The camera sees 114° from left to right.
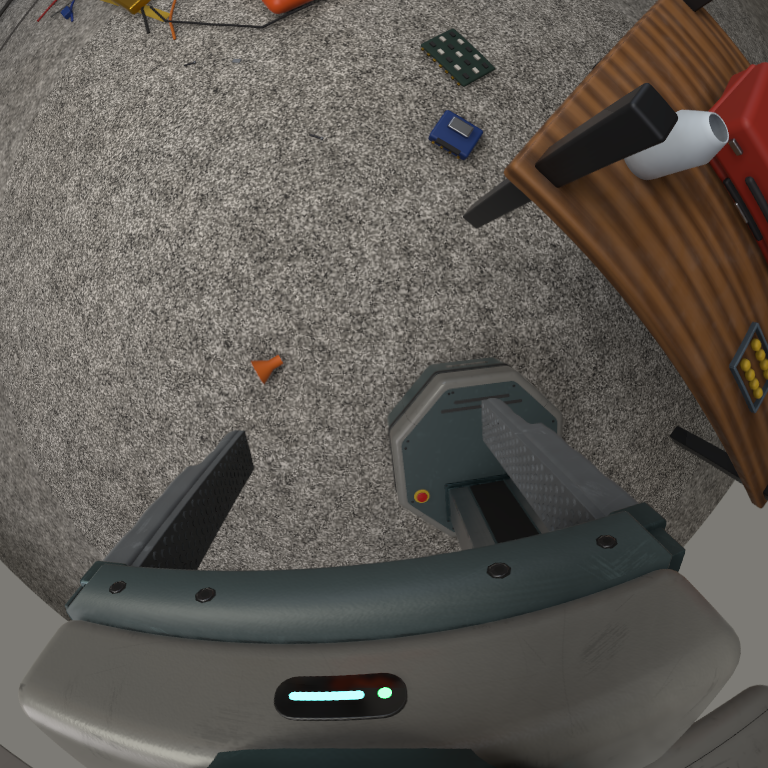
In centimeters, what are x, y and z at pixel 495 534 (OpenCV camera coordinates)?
(27.7, 37.3, 88.5)

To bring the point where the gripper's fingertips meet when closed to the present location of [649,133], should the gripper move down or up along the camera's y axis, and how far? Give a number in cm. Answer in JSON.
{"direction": "up", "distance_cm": 26.2}

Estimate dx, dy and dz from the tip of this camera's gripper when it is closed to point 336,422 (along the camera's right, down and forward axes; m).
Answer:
(-0.158, 0.108, 1.158)

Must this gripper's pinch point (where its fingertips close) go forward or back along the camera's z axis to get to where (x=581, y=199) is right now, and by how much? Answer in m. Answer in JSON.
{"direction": "forward", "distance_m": 0.267}

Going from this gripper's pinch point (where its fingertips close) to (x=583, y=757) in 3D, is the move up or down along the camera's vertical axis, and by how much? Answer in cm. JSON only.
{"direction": "down", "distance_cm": 2.3}

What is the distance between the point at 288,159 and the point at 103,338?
0.982 metres

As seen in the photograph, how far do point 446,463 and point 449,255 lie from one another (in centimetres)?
67.9

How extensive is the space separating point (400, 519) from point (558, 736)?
1525 mm

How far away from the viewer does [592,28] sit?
993 millimetres

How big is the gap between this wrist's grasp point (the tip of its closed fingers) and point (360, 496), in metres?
1.301

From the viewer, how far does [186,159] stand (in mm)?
1106

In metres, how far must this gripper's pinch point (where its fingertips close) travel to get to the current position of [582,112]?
0.592

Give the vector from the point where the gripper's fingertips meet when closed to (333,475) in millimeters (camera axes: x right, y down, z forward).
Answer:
(-178, 314, 1208)

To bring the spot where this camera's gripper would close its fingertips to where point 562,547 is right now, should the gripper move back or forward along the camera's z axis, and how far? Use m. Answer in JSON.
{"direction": "back", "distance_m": 0.138}

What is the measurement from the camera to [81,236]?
1139mm

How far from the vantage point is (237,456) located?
0.606ft

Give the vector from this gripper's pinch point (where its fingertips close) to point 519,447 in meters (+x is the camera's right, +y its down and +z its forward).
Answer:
(0.065, -0.003, -0.058)

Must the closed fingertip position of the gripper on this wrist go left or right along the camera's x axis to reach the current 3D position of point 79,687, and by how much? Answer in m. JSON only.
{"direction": "left", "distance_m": 0.041}

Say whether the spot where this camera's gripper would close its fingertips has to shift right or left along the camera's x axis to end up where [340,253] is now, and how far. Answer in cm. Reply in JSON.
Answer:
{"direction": "left", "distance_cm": 13.3}

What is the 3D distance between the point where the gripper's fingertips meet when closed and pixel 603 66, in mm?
700
